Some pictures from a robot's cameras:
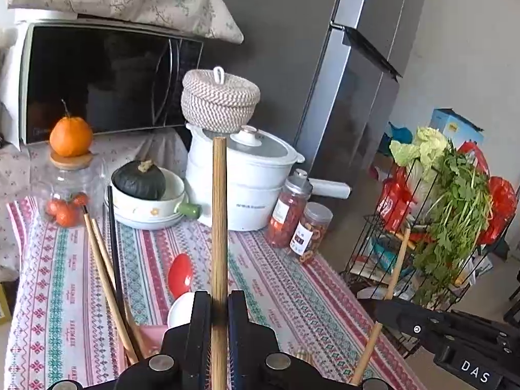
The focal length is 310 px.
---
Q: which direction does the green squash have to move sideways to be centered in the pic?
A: right
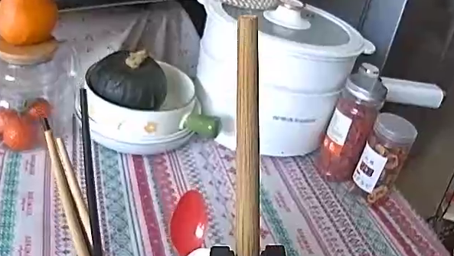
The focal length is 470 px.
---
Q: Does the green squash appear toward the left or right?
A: left
